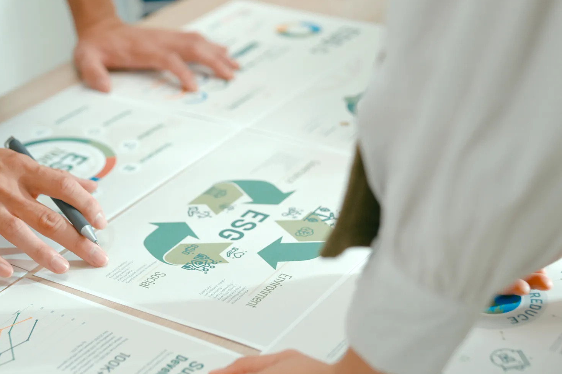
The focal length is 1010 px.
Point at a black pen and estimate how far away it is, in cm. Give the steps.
Pixel: (61, 204)
Edge pixels: (9, 137), (97, 244)
Apparent size = sqrt((97 - 9)^2 + (244 - 137)^2) = 139 px
Physical size: about 12.0 cm
Depth = focal length * physical size / apparent size = 1010 * 12.0 / 139 = 87.2 cm
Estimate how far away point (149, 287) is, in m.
0.818
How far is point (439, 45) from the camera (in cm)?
57.9
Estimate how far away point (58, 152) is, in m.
1.025
